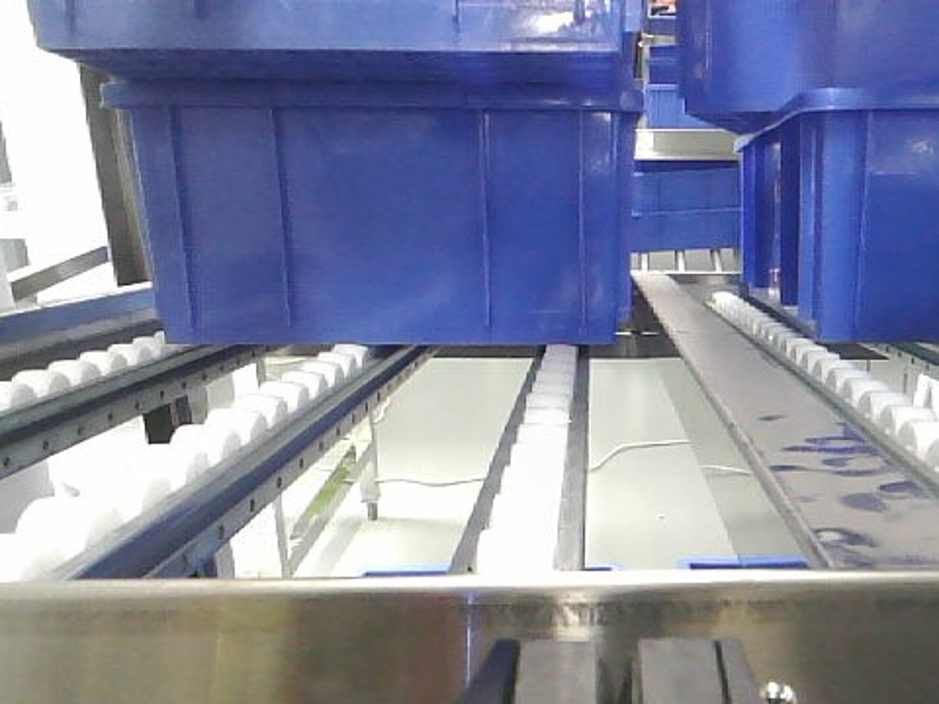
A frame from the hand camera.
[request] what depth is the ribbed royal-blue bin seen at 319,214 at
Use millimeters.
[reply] 657 millimeters
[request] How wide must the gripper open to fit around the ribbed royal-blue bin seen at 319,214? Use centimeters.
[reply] 17.3 centimeters
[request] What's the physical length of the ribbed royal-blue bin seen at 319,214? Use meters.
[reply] 0.324 meters
